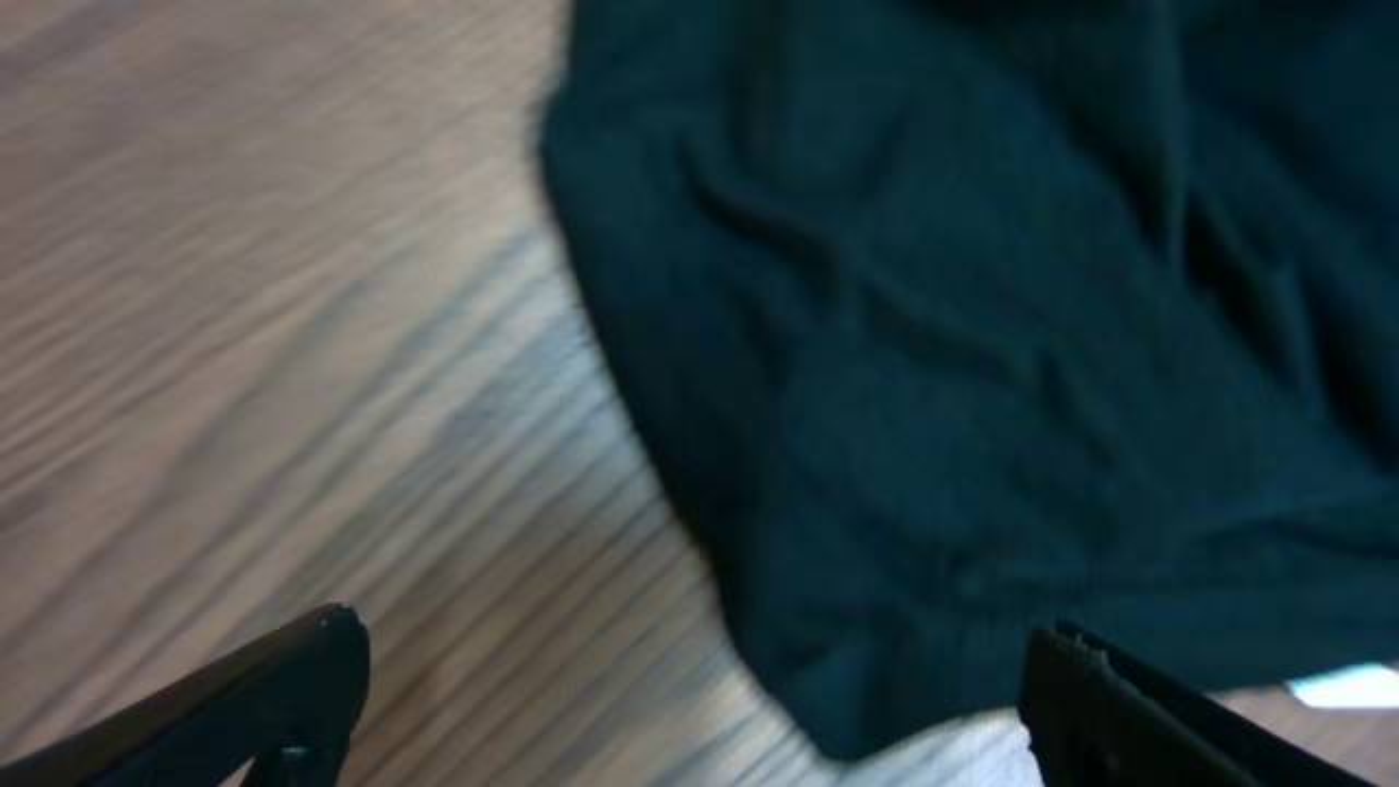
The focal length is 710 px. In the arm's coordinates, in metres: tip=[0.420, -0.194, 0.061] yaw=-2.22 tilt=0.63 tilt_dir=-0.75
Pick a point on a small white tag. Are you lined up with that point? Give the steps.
Small white tag: at (1358, 687)
Where the gripper would land if it went straight down: (674, 594)
Offset right in the picture ≈ 0.165 m
Offset up in the picture ≈ -0.020 m
Picture right, in the arm's axes = (cos(yaw), sin(yaw)) = (cos(-2.22), sin(-2.22)) = (-0.605, -0.797)
Picture up, in the arm's axes = (-sin(yaw), cos(yaw)) = (0.797, -0.605)
Move = offset right * picture right + offset up * picture up = 0.165 * (-0.605, -0.797) + (-0.020) * (0.797, -0.605) = (-0.116, -0.119) m
Goal = tip + move = (0.420, -0.194) + (-0.116, -0.119) = (0.304, -0.313) m
Length of the move = sqrt((-0.116)^2 + (-0.119)^2) = 0.166 m
Lined up (within 0.02 m)? 0.166 >= 0.02, so no
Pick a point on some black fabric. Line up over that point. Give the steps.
Black fabric: at (984, 241)
Where the gripper would land if it went straight down: (674, 594)
Offset right in the picture ≈ 0.076 m
Offset up in the picture ≈ 0.087 m
Picture right, in the arm's axes = (cos(yaw), sin(yaw)) = (cos(-2.22), sin(-2.22)) = (-0.605, -0.797)
Picture up, in the arm's axes = (-sin(yaw), cos(yaw)) = (0.797, -0.605)
Move = offset right * picture right + offset up * picture up = 0.076 * (-0.605, -0.797) + 0.087 * (0.797, -0.605) = (0.023, -0.113) m
Goal = tip + move = (0.420, -0.194) + (0.023, -0.113) = (0.443, -0.307) m
Length of the move = sqrt(0.023^2 + (-0.113)^2) = 0.115 m
Lined up before the move (within 0.02 m)? 0.115 >= 0.02, so no
